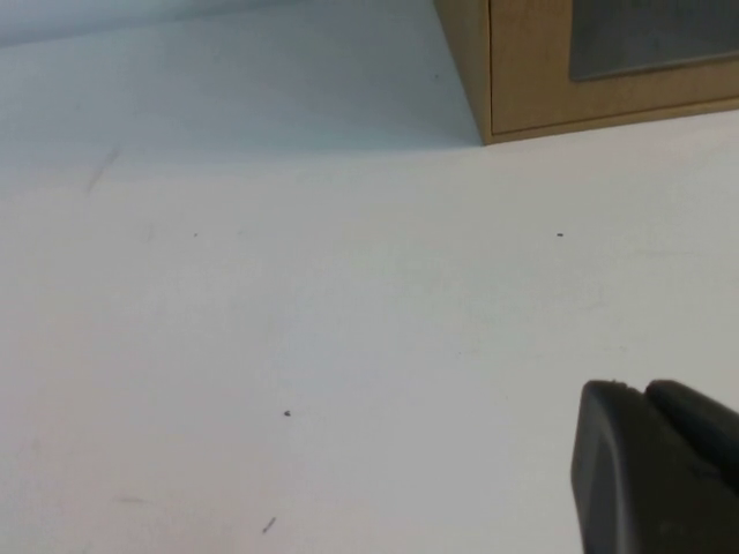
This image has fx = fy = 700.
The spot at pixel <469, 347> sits 322 millimeters from the camera.
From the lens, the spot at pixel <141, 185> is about 476 millimeters away.
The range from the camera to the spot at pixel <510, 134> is 437 millimeters.
